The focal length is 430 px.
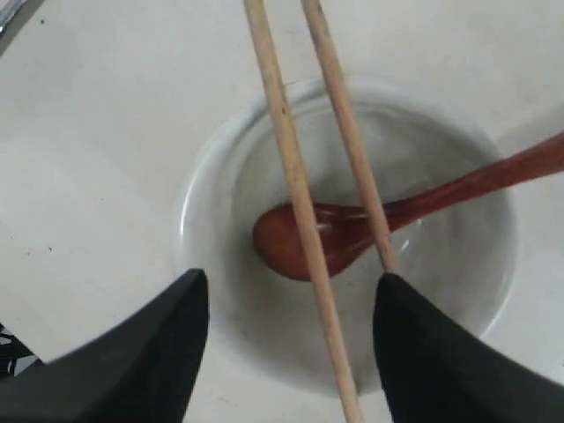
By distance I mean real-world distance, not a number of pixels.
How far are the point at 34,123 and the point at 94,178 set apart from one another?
36mm

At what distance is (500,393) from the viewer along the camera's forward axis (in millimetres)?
64

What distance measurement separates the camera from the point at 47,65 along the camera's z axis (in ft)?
0.646

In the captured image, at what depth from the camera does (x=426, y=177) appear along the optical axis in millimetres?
193

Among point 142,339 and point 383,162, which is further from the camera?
point 383,162

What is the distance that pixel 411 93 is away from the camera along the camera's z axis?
15.0 cm

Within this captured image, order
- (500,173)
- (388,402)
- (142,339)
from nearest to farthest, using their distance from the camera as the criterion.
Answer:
(142,339) → (388,402) → (500,173)

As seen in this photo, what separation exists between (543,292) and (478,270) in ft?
0.259

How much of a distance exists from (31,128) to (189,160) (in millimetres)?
75

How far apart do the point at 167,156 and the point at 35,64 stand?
0.229 feet

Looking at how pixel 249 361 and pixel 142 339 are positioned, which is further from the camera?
pixel 249 361

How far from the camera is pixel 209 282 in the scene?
180 millimetres

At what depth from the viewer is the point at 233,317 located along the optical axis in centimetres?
18.5

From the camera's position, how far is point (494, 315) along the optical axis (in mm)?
170

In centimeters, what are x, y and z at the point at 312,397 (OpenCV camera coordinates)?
(1.8, 11.9, 25.4)

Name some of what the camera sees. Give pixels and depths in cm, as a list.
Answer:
- spoon (283, 245): 18.6 cm

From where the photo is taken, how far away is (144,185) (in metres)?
0.214

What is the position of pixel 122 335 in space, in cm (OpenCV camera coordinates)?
(-2.9, 2.6, 8.0)
